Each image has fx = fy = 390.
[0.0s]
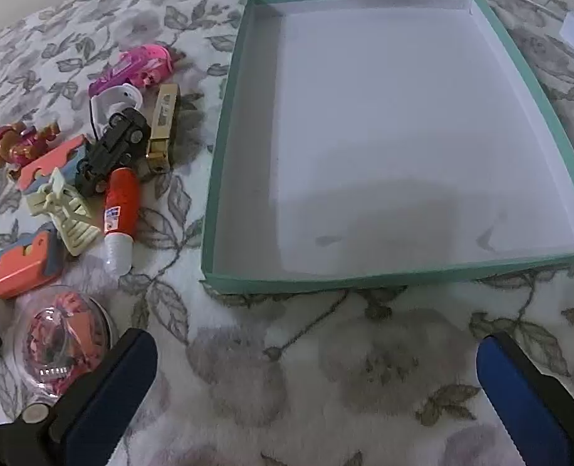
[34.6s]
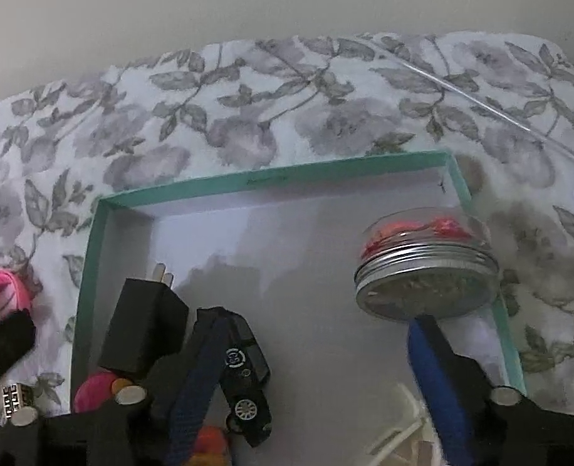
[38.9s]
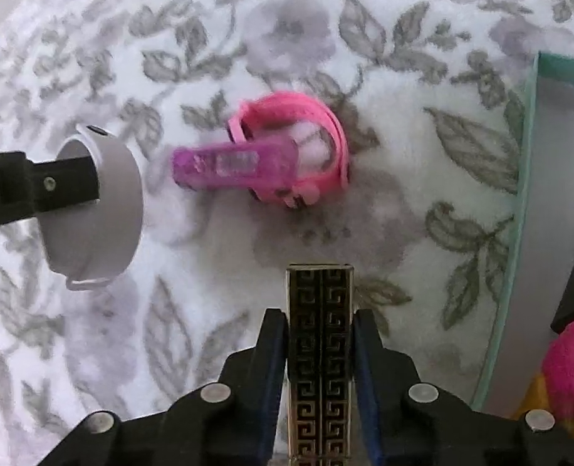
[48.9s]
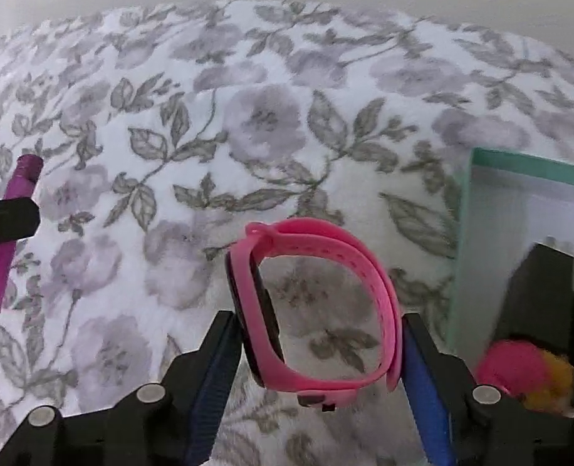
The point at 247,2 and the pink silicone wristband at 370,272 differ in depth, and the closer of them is the pink silicone wristband at 370,272.
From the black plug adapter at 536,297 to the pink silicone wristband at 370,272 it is 3.5 inches.
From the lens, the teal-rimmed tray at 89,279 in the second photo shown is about 8.4 inches away.
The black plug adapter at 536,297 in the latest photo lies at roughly 5.7 inches from the camera.
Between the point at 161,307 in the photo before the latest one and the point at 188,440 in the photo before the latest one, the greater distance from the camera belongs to the point at 161,307 in the photo before the latest one.
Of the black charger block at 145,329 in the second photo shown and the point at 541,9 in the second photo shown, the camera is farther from the point at 541,9 in the second photo shown.
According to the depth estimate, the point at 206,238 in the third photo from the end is 9.5 inches from the camera.
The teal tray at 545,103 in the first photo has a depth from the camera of 8.6 inches.
